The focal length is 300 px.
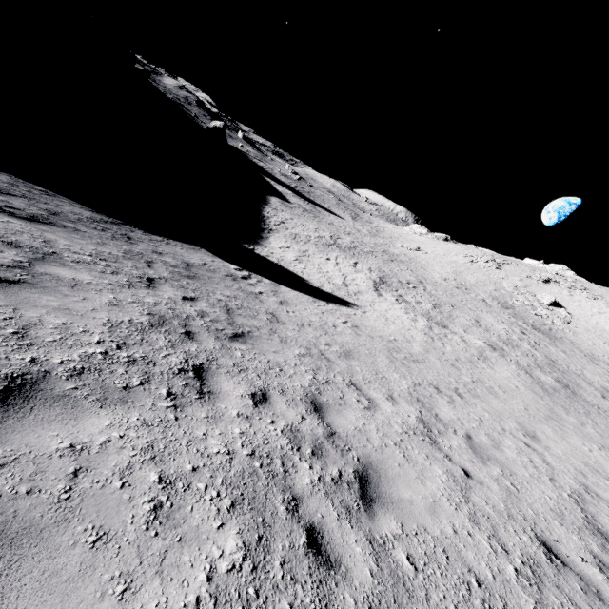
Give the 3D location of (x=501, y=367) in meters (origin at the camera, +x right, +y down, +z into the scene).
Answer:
(10.62, 3.40, 16.38)

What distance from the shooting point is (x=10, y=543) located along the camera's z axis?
5.92 feet

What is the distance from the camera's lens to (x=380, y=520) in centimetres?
348

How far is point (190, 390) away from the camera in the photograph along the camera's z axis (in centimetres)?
419

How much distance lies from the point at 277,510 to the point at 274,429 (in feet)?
4.36

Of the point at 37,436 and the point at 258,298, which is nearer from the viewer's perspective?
the point at 37,436

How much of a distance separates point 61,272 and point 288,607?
6.23m

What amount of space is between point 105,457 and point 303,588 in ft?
6.37

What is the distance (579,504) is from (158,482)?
26.9 ft

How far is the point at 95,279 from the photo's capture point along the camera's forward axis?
6137mm

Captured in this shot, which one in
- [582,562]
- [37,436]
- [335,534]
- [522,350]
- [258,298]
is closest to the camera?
[37,436]

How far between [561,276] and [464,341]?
49.5 m

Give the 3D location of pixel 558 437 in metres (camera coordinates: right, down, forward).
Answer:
(8.34, 4.37, 10.02)

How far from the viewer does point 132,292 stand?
21.2ft

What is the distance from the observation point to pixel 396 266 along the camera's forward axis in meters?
35.2

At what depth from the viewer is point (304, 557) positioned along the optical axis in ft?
8.59

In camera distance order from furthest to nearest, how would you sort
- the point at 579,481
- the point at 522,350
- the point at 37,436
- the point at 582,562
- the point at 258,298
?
the point at 522,350 > the point at 258,298 > the point at 579,481 > the point at 582,562 > the point at 37,436

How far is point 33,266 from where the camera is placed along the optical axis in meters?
5.30

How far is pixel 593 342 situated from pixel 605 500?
125 ft

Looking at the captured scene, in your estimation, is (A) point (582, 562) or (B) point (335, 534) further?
(A) point (582, 562)

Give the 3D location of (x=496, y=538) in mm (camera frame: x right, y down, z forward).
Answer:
(2610, 3180, 4145)

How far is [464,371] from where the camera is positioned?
45.0 ft

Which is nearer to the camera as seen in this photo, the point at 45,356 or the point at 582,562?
the point at 45,356
